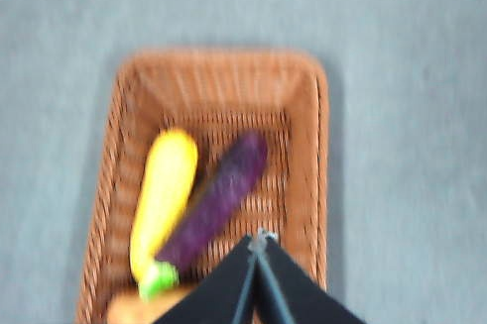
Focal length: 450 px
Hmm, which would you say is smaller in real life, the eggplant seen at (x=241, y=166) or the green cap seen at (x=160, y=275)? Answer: the green cap
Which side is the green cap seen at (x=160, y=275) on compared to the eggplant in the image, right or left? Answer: left
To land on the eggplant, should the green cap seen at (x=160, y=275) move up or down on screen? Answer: up
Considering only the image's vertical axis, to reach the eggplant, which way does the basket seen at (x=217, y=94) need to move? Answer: down
